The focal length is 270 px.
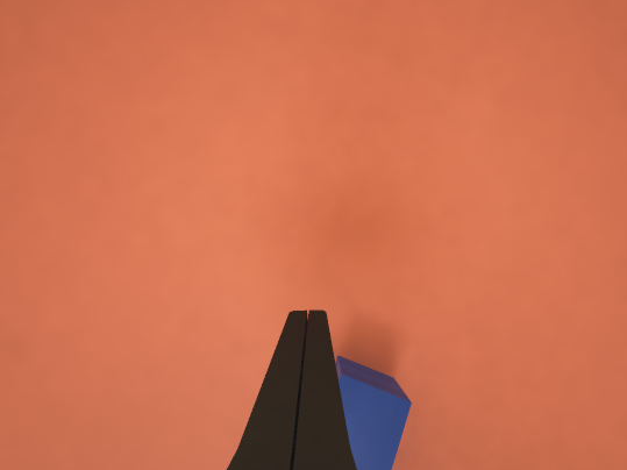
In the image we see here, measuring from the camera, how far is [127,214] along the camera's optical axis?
0.23m

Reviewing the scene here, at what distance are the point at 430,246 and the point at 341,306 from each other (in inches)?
3.39

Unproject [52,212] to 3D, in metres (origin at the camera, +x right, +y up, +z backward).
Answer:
(-0.200, 0.018, -0.229)

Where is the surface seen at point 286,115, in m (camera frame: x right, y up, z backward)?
(-0.021, 0.103, -0.235)

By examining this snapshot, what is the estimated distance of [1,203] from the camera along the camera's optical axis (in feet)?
0.76

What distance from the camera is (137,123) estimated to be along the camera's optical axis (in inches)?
9.41

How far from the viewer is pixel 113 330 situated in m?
0.21

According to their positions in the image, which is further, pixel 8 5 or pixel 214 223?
pixel 8 5

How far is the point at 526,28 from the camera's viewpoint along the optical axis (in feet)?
0.79

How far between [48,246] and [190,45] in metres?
0.20

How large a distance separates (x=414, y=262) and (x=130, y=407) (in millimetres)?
229

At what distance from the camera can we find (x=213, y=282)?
0.703ft

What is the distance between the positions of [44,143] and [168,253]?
14.0 cm

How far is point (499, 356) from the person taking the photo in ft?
0.64

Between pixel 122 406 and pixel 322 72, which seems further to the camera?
pixel 322 72

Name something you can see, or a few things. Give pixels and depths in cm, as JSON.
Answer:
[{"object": "block", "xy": [372, 424], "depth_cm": 15.5}]

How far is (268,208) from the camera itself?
22.2 cm
